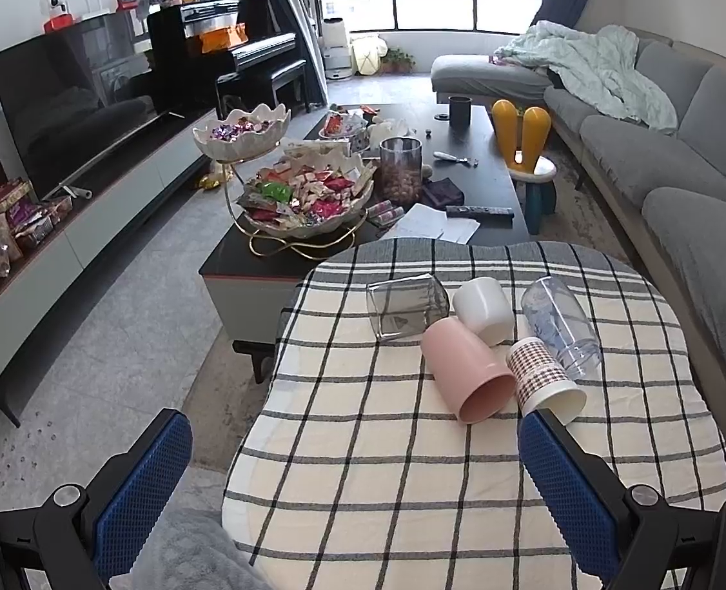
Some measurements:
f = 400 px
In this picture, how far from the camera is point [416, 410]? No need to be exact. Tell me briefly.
Point [416, 410] sits 425mm from the camera.
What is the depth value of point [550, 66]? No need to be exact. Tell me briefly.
Measured from the camera, point [550, 66] is 1952mm away.
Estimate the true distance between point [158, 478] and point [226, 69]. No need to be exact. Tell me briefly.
Between point [158, 478] and point [226, 69], the distance is 2473mm.
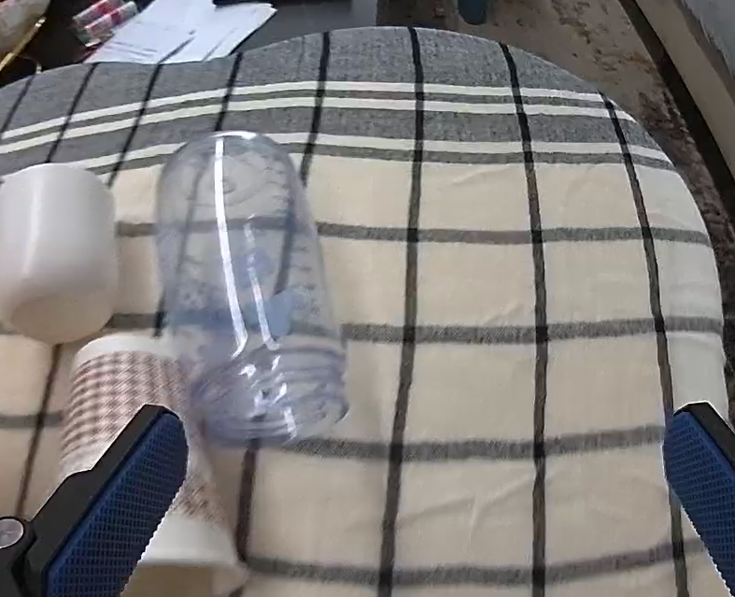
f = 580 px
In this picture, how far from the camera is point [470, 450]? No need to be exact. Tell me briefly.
Point [470, 450] sits 231mm from the camera.
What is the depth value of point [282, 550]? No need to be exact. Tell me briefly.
Measured from the camera, point [282, 550] is 215mm away.
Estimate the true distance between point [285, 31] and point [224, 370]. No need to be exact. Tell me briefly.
Between point [285, 31] and point [224, 370], the distance is 442mm.
